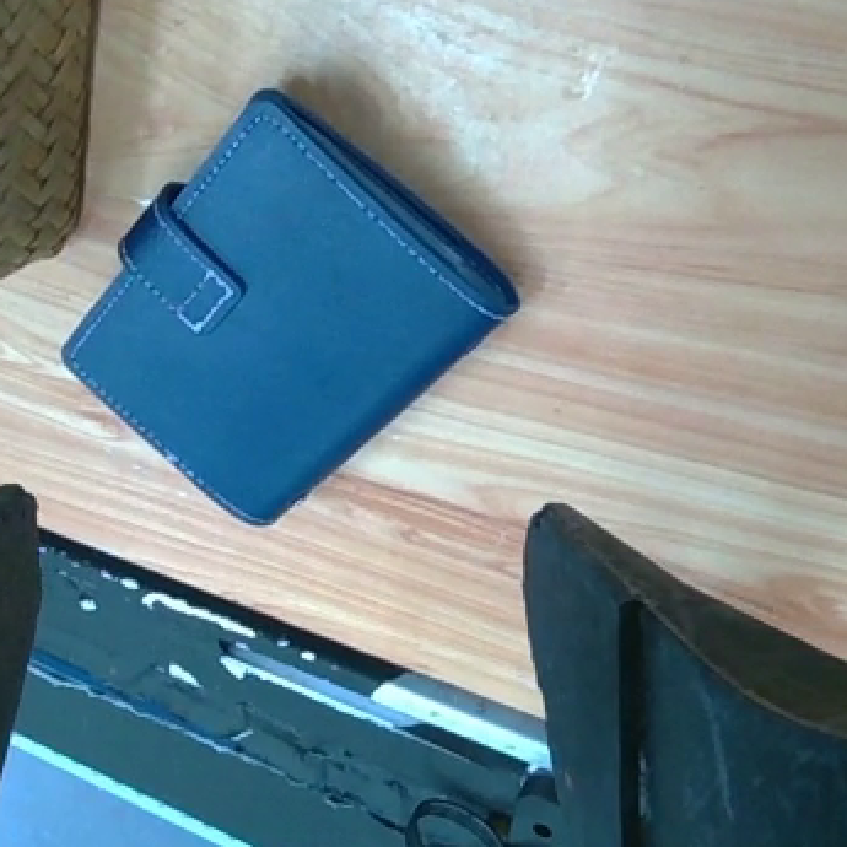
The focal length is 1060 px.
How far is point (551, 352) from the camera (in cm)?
25.1
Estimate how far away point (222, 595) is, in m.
0.352
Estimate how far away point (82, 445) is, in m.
0.347
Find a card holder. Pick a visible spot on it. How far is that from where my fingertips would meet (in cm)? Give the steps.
Where the fingertips would meet: at (278, 512), depth ≈ 14.9 cm
Card holder: at (298, 298), depth ≈ 25.0 cm
Ahead = object depth − fingertip depth = 25.0 − 14.9 = 10.1 cm
Right of the fingertips ≈ 0.1 cm
Down from the fingertips ≈ -3.8 cm
Total distance = √(ahead² + right² + down²) = √(10.1² + 0.1² + (-3.8)²) = 10.8 cm
